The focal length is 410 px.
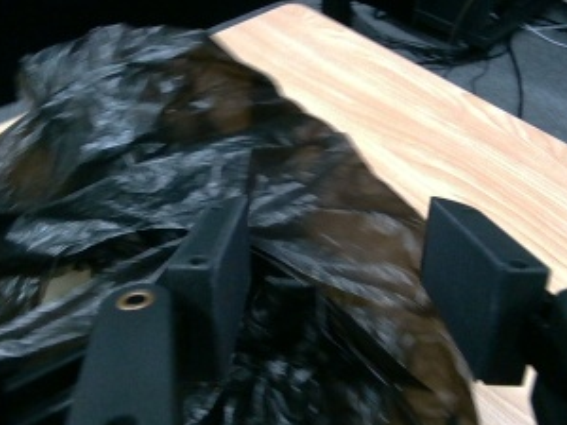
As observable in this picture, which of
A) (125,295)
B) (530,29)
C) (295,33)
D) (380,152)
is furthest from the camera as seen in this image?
(530,29)

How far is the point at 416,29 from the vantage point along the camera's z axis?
1580 mm

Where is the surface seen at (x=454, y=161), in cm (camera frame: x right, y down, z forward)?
(17.1, -5.1, 40.3)

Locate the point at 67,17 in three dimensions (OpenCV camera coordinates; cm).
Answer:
(-56.0, -50.6, 107.4)

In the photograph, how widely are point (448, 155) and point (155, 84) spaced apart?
322mm

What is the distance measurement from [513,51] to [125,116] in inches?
71.87

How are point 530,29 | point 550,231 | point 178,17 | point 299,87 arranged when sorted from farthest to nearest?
point 530,29
point 178,17
point 299,87
point 550,231

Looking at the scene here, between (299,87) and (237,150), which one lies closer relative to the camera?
(237,150)

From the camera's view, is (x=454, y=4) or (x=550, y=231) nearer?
(x=550, y=231)

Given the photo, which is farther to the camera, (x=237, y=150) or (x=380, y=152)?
(x=380, y=152)

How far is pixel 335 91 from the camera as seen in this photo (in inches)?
19.07

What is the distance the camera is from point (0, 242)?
0.148 m

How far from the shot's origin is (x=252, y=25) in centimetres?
59.1

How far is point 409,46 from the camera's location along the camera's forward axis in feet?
5.239

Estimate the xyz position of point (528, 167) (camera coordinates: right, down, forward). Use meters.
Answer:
(0.240, -0.045, 0.393)

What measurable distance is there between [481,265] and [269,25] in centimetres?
58.6

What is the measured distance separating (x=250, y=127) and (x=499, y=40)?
1726 mm

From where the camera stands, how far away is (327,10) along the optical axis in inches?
58.73

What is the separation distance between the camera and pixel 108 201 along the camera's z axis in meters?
0.156

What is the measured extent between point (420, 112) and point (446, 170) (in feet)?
0.299

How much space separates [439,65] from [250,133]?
158.9cm

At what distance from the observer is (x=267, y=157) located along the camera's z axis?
179 mm

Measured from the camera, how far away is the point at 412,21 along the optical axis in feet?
5.141
